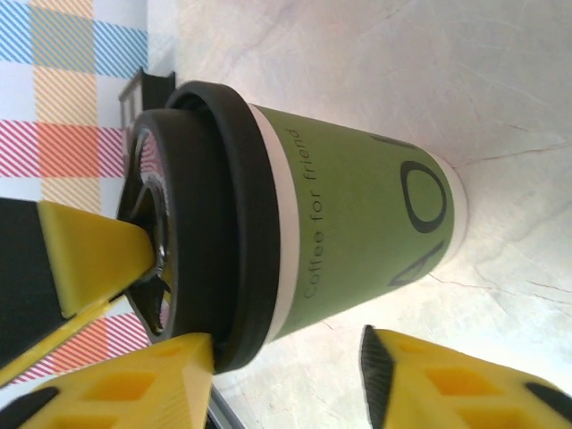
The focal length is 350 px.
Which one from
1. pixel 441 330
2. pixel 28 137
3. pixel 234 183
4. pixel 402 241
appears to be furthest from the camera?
pixel 28 137

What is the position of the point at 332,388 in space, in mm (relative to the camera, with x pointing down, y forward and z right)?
(112, 226, 33)

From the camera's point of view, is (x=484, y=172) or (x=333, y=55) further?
(x=333, y=55)

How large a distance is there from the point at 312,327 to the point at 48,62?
23.40 inches

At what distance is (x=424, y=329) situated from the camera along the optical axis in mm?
167

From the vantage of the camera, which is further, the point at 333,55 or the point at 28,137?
the point at 28,137

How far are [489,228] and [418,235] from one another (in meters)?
0.04

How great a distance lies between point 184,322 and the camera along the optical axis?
0.09 meters

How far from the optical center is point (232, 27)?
316mm

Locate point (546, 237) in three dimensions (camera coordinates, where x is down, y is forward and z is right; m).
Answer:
(0.008, 0.123, 0.094)

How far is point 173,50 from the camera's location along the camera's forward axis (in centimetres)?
45.9

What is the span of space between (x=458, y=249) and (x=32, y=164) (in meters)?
0.63

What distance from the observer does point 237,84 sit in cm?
31.4

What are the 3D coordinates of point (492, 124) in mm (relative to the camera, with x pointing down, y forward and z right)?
(-36, 136, 82)

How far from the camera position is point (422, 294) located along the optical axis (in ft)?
0.55

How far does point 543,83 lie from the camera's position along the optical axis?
121mm

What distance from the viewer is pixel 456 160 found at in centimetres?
14.9

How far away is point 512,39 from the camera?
12.8 cm

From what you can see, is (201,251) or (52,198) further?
(52,198)

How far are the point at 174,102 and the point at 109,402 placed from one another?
83mm

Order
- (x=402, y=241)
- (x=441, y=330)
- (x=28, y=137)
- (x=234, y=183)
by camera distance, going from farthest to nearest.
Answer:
(x=28, y=137) → (x=441, y=330) → (x=402, y=241) → (x=234, y=183)

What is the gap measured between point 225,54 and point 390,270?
0.950 ft

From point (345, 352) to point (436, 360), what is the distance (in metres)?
0.15
